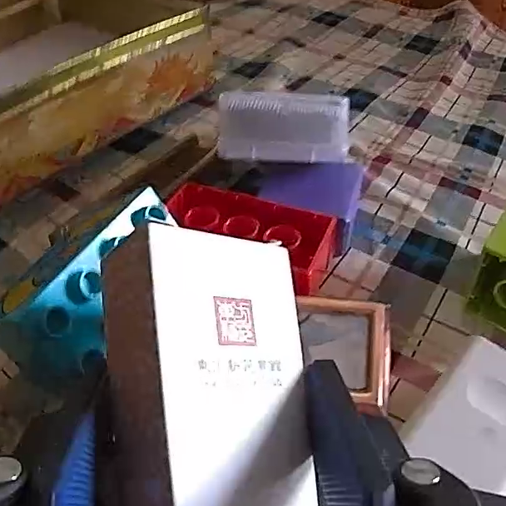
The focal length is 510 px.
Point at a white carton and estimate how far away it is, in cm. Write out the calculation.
Position in the image: (199, 311)
Edges: (114, 417), (303, 397)
Apparent size = √((303 − 114)² + (417 − 397)²) = 190 px
Actual size ≈ 4.0 cm
Depth = focal length × actual size / apparent size = 510 × 4.0 / 190 = 10.7 cm
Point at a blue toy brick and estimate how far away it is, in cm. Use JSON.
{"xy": [46, 322], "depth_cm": 13.4}
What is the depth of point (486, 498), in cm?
7.0
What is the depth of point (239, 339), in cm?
10.3
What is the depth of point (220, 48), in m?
0.358
